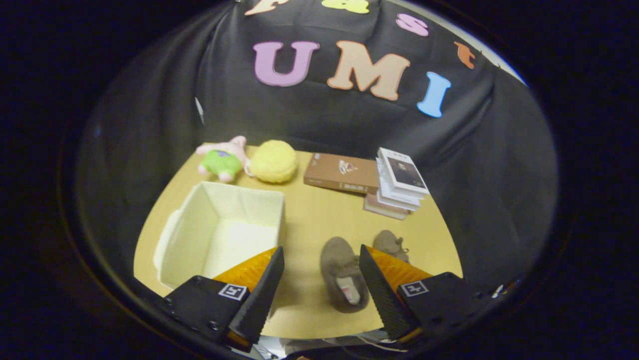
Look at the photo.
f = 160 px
Prompt: Can you tell me which is farther away, the yellow fluffy ball at (273, 161) or the brown book at (341, 173)?
Response: the brown book

Prompt: Of the storage box at (219, 232) and the surface at (391, 212), which has the smaller depth?
Response: the storage box at (219, 232)

Prompt: How far off is the surface at (310, 125) from whoever took this picture?
Response: 31.8 inches

Prompt: Can you estimate how far the brown book at (341, 173) is from the yellow fluffy ball at (273, 161)?
Response: 9.6 inches

Prompt: What distance is the surface at (323, 162) from the camera at?
Response: 25.4 inches

Prompt: What's the depth to the surface at (224, 172)?
Response: 17.4 inches

Prompt: Does the surface at (358, 202) appear closer to the camera than the surface at (321, 130) in this picture? Reply YES or NO.
Response: YES

